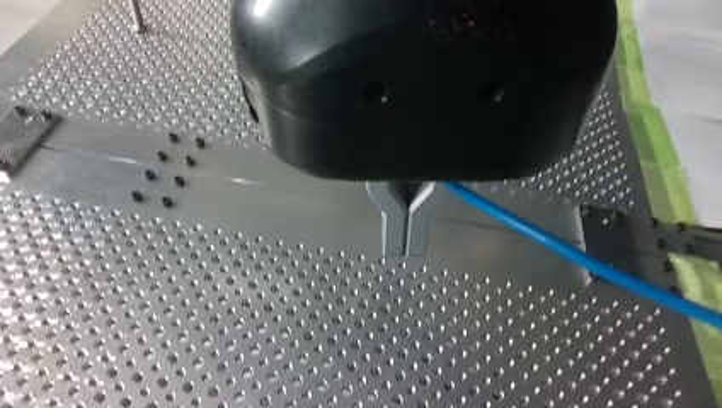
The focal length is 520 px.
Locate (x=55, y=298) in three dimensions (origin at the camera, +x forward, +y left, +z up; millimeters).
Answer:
(437, 262, -66)

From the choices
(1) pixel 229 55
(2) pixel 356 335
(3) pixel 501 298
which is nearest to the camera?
(2) pixel 356 335

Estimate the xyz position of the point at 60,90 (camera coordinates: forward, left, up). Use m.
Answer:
(0.604, 0.357, 0.151)

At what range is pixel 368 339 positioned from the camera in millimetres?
443

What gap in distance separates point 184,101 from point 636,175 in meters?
0.54

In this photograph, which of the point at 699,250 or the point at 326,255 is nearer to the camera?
the point at 326,255

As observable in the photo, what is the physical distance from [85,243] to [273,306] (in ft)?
0.60

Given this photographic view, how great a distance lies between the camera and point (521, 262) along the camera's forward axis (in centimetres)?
50.7

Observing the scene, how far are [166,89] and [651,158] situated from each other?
23.25 inches

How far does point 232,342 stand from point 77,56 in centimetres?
45.1

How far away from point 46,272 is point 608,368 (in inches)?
19.31

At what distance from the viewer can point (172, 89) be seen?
62.7cm

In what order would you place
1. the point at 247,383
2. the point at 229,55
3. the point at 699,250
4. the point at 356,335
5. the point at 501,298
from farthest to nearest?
the point at 229,55, the point at 699,250, the point at 501,298, the point at 356,335, the point at 247,383

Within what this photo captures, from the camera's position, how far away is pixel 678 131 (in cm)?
66.7

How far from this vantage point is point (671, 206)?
1.895ft

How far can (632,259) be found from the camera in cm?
52.2

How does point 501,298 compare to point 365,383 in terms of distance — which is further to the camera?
point 501,298

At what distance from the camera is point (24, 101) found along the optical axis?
23.14 inches

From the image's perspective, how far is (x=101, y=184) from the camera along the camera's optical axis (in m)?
0.52

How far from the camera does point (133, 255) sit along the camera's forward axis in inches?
18.62

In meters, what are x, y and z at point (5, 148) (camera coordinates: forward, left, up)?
(0.532, 0.371, 0.073)

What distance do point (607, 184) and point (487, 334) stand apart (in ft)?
0.84
